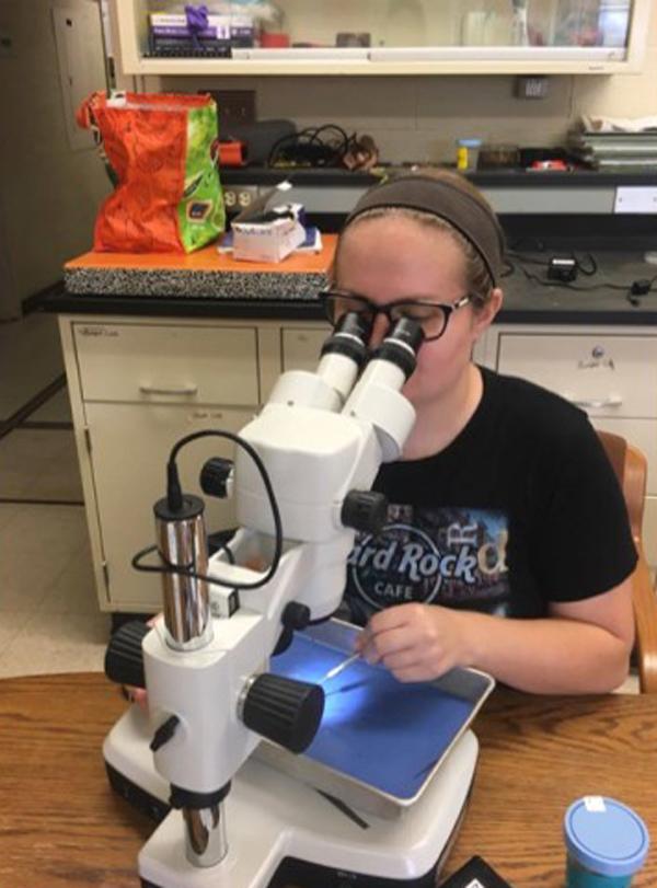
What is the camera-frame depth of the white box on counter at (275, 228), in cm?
203.9
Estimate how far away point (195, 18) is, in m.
2.277
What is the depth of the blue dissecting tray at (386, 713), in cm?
78.9
